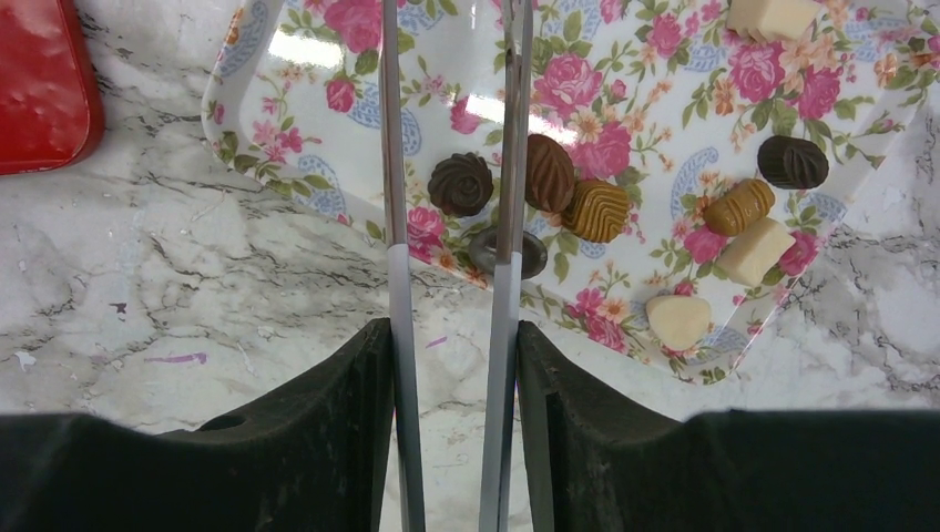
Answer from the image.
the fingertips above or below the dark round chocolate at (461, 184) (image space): below
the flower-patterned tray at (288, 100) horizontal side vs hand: left
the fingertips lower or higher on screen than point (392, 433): higher
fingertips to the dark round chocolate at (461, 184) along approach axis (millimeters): 80
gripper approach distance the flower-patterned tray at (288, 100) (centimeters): 9.8
